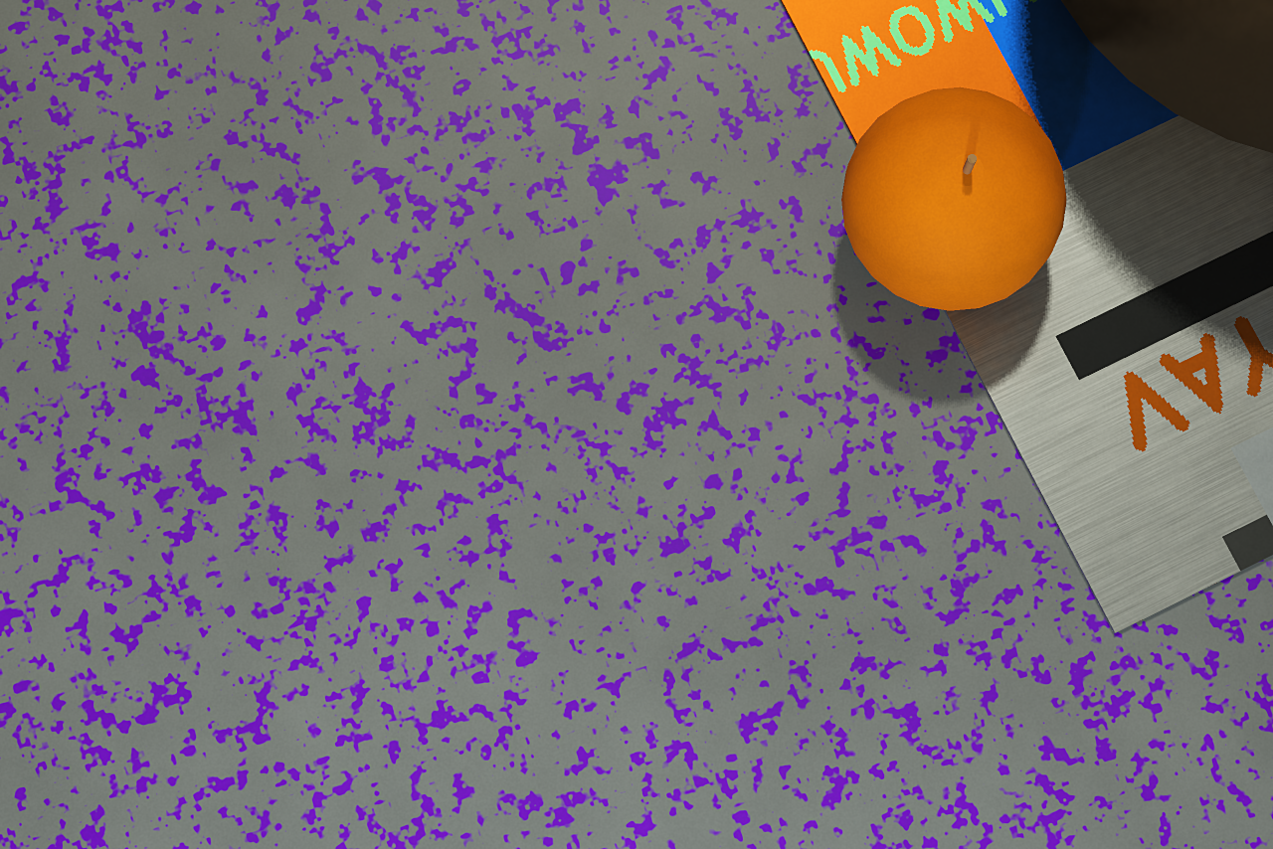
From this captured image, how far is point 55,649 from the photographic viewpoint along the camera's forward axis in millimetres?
679

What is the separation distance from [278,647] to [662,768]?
11.4 cm

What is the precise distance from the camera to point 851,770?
672mm

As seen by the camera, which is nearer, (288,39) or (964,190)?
(964,190)

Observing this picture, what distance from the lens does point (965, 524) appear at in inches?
26.98

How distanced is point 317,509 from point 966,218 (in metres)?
0.202

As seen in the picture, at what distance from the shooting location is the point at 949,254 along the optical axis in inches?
25.46

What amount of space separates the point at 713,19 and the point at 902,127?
0.088 m

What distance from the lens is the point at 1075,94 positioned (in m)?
0.707

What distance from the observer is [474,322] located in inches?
27.44

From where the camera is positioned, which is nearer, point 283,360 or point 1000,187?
point 1000,187

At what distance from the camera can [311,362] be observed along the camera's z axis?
0.695 meters

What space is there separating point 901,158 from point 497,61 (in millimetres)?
135

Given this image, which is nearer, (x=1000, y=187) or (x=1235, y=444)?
(x=1000, y=187)

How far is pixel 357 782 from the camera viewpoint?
0.672 meters

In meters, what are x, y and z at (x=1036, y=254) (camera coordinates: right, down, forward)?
(0.110, -0.046, 0.656)

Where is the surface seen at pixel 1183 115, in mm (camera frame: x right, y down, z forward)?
(161, -91, 704)

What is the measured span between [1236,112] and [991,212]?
9.1 centimetres

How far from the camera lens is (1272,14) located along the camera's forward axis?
24.08 inches

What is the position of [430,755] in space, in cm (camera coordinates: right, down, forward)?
(-5.8, 9.3, 67.3)

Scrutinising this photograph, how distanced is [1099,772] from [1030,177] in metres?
0.168
